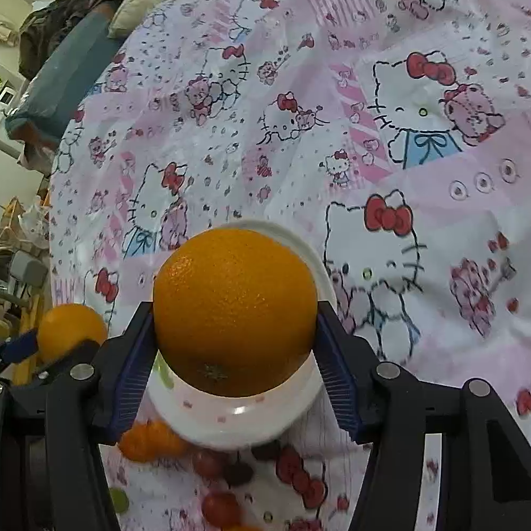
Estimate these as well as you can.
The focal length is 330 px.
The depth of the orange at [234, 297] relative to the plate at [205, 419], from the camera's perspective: closer.
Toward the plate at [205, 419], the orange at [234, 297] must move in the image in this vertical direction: down.
